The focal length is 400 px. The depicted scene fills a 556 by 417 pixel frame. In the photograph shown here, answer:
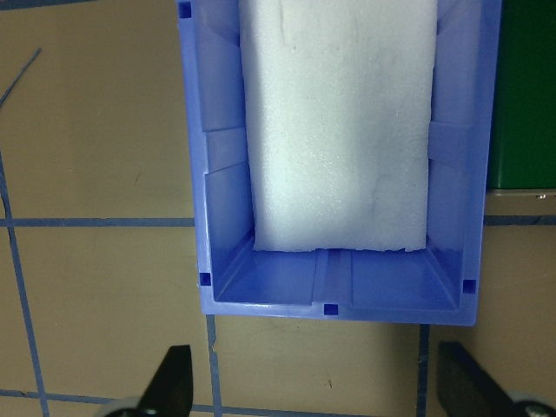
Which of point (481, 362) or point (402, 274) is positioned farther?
point (481, 362)

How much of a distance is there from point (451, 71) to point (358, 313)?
19.3 cm

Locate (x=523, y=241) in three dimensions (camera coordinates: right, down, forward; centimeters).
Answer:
(24.1, 3.1, 39.9)

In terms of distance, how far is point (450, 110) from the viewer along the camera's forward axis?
0.304 m

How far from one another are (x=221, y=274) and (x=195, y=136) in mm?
111

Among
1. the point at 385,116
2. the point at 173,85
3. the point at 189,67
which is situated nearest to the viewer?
the point at 189,67

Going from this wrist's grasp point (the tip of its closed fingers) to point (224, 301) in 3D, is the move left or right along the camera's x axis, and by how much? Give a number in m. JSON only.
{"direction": "left", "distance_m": 0.055}

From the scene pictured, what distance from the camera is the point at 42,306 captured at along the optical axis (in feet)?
1.630

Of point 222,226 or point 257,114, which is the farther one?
point 257,114

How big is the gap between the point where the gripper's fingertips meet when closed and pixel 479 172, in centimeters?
17.3

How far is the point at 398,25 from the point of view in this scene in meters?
0.345

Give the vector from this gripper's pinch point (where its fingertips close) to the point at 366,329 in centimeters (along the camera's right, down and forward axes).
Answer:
(8.2, 7.4, 28.2)

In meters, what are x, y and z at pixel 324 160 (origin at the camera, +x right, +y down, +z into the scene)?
(0.041, -0.047, 0.378)

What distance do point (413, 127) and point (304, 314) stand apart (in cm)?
19.3

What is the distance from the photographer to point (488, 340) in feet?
1.396

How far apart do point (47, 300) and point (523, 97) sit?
0.544 metres

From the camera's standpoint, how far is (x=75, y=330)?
49.7cm

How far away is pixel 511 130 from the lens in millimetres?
313

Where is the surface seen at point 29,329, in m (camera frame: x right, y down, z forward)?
(-0.318, 0.151, 0.507)

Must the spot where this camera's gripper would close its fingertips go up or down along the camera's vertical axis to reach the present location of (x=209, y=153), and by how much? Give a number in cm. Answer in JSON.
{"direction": "up", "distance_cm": 9.8}

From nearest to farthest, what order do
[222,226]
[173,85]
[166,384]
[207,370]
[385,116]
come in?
[166,384]
[222,226]
[385,116]
[173,85]
[207,370]

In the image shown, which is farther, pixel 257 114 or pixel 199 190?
pixel 257 114

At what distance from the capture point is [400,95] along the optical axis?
35.7 cm

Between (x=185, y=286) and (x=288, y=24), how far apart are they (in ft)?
0.974

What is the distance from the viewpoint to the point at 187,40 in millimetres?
270

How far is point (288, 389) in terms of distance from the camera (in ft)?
1.549

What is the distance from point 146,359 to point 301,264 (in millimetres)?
254
